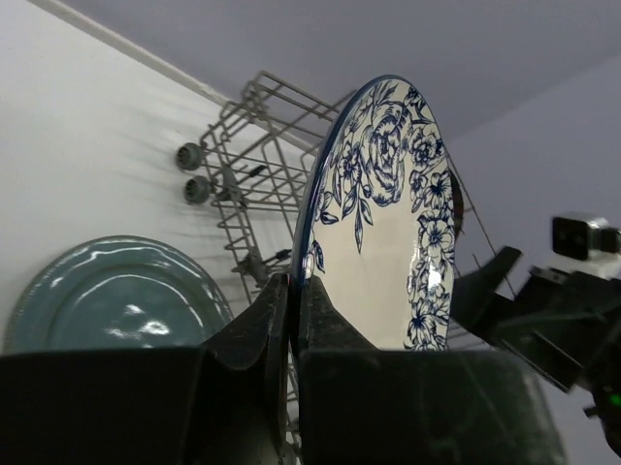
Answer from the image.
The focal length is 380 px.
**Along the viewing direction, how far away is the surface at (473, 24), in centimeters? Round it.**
61 centimeters

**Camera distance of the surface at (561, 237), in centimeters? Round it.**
38 centimeters

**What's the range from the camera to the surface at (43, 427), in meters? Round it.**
0.03 meters

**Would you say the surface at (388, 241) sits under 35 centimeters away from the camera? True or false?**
true

